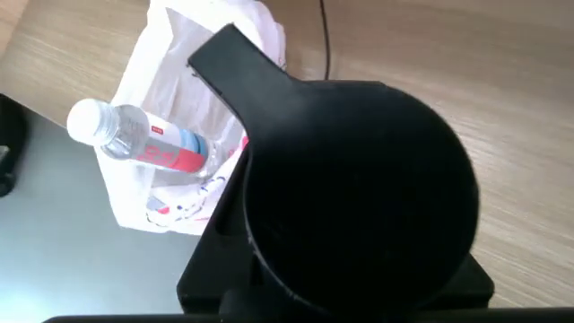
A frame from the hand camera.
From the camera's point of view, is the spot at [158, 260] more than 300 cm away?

no

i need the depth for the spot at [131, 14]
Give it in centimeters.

55.1 cm

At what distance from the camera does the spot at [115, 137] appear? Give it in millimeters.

267 mm

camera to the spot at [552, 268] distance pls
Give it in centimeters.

29.3 cm

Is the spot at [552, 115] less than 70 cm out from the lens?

yes

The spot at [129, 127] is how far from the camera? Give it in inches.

10.8 in

